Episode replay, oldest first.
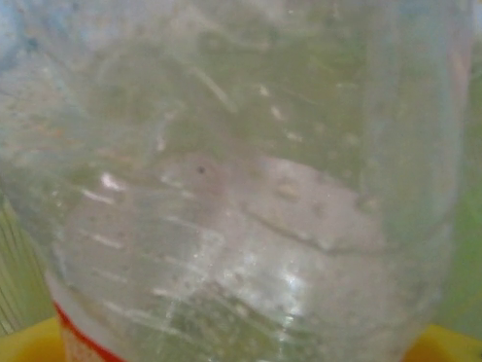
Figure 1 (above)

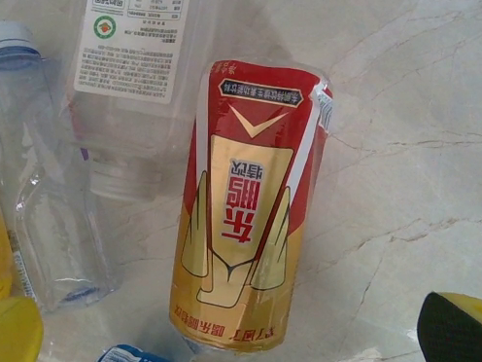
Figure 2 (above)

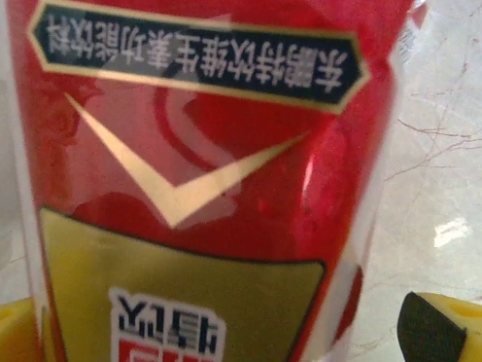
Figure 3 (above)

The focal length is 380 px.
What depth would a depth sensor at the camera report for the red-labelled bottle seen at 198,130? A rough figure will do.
It's 47 mm away.
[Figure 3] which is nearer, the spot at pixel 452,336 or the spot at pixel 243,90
It looks like the spot at pixel 243,90 is nearer.
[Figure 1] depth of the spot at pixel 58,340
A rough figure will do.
The depth is 68 mm.
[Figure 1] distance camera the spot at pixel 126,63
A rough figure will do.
178 mm or so.
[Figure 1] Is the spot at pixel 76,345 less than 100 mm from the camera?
Yes
